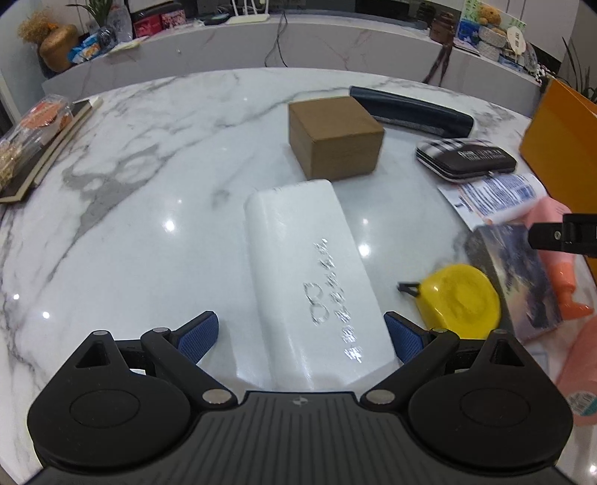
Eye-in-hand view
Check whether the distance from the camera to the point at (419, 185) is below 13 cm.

No

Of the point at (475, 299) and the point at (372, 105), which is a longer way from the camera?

point at (372, 105)

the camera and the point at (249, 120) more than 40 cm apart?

No

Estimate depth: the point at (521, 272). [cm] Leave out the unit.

14.3

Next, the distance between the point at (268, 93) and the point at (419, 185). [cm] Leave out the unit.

21.2

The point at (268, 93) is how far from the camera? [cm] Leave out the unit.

29.9

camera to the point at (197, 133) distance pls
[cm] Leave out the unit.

25.6

